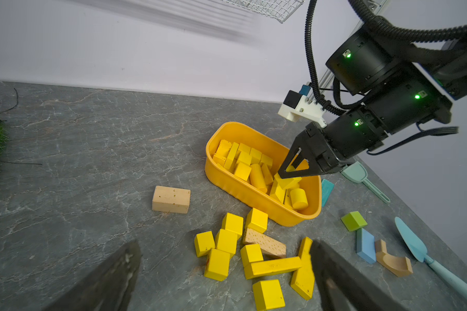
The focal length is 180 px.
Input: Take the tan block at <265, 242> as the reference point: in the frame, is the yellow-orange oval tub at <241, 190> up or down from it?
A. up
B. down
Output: A.
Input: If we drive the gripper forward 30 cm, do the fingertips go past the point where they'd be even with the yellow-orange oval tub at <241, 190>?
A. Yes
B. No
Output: A.
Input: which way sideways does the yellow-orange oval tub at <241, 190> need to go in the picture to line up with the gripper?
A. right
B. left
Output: B.
